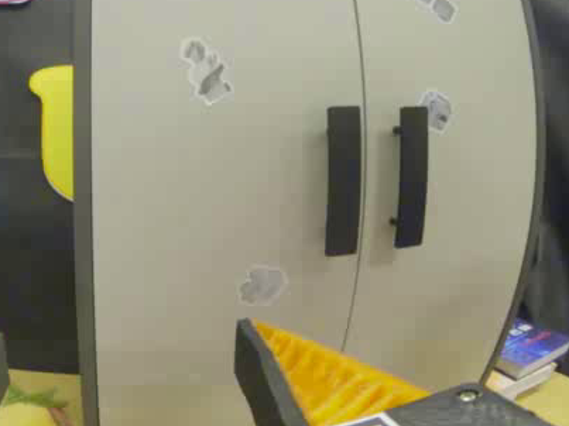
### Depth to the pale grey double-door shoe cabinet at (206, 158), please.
Looks like 404 millimetres.

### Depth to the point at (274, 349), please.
Looks like 153 millimetres.

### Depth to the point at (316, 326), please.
Looks like 485 millimetres.

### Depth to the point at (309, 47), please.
Looks like 415 millimetres.

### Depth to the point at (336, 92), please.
Looks like 433 millimetres.

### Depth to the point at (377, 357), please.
Looks like 528 millimetres.

